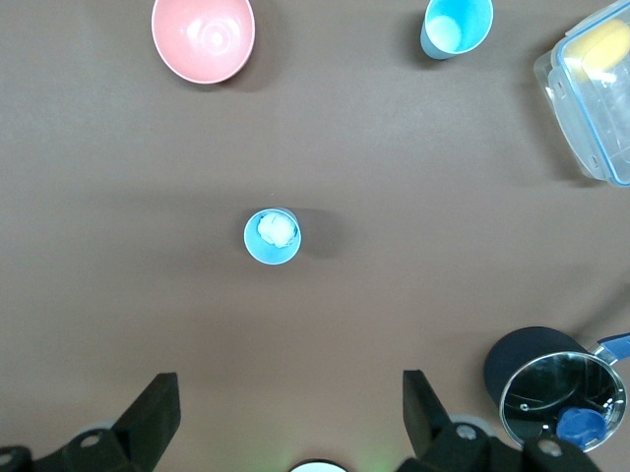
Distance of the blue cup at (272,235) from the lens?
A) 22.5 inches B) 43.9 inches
A

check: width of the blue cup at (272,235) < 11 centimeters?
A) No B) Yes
B

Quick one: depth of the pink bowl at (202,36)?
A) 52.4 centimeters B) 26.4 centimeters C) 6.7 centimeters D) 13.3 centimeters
A

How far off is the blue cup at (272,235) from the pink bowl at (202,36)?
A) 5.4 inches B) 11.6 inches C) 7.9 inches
B

